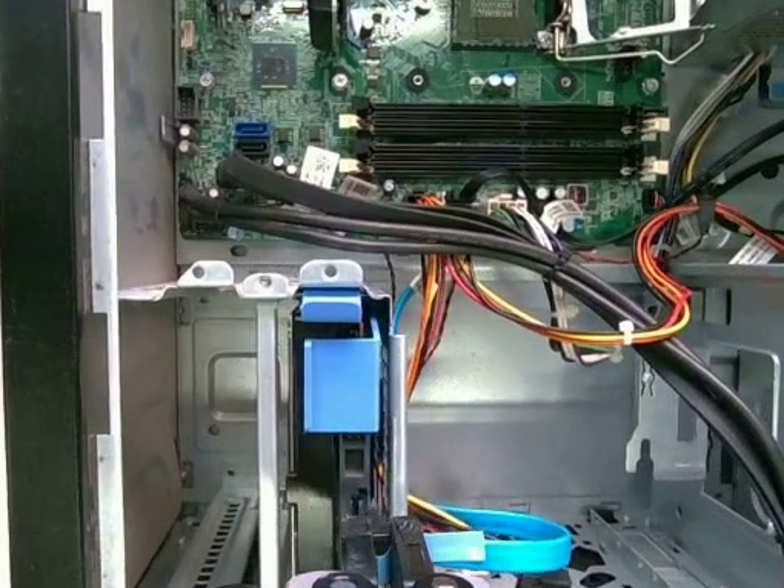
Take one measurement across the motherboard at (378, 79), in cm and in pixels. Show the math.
True size ~ 24.2 cm
Edge pixels: (177, 79), (661, 79)
Size in pixels = 661 - 177 = 484 px
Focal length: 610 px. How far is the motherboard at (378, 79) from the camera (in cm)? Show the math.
Distance = focal length * true size / size in pixels = 610 * 24.2 / 484 = 30.5 cm
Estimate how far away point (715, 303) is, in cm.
26.9
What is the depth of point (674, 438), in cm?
27.3
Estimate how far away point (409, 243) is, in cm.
24.0
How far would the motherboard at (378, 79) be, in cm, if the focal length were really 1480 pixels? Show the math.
Distance = focal length * true size / size in pixels = 1480 * 24.2 / 484 = 74.0 cm
